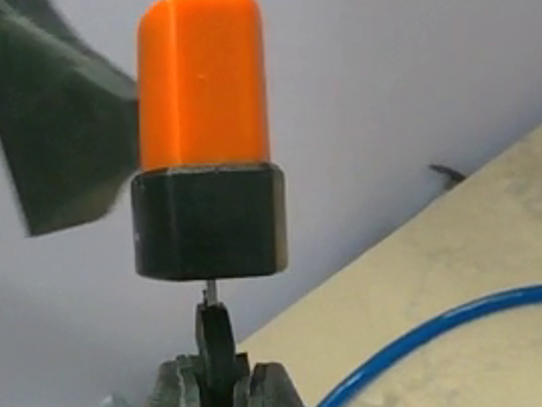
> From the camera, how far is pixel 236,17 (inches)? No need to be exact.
5 in or so.
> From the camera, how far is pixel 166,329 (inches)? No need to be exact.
33 in or so.
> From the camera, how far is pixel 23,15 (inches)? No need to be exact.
8 in or so.
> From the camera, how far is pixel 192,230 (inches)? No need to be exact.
5 in or so.
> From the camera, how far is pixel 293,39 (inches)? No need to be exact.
31 in or so.
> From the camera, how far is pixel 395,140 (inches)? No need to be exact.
34 in or so.
